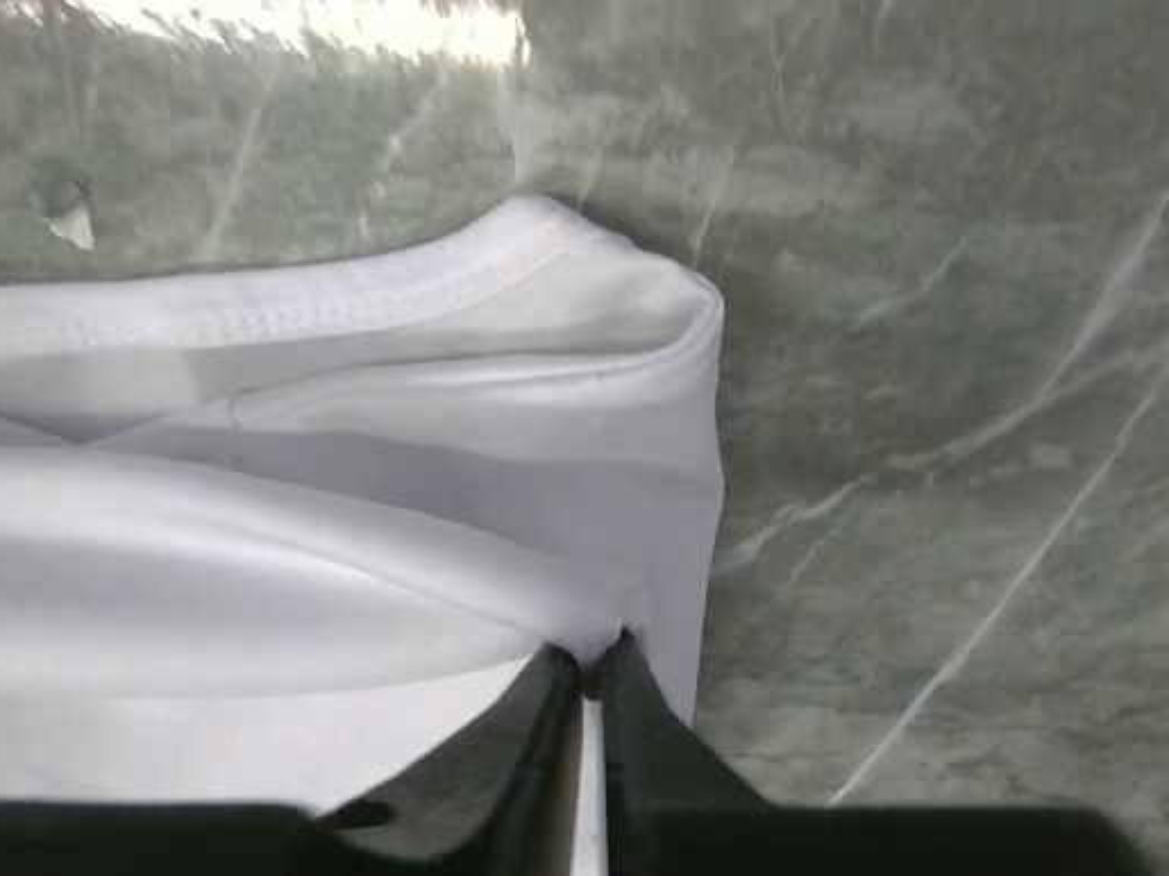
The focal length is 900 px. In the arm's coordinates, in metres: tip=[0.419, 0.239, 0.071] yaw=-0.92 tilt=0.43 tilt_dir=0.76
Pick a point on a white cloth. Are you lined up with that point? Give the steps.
White cloth: pixel (230, 532)
Spot straight below the gripper: (608, 555)
Offset right in the image ≈ -0.069 m
Offset up in the image ≈ 0.010 m
Image right, in the arm's axes = (cos(yaw), sin(yaw)) = (cos(-0.92), sin(-0.92)) = (0.606, -0.796)
Image up, in the arm's axes = (-sin(yaw), cos(yaw)) = (0.796, 0.606)
Move = offset right * image right + offset up * image up = -0.069 * (0.606, -0.796) + 0.010 * (0.796, 0.606) = (-0.034, 0.061) m
Goal = tip + move = (0.419, 0.239) + (-0.034, 0.061) = (0.385, 0.300) m
Length of the move = sqrt((-0.034)^2 + 0.061^2) = 0.070 m
Lined up (within 0.02 m)? 0.070 >= 0.02, so no
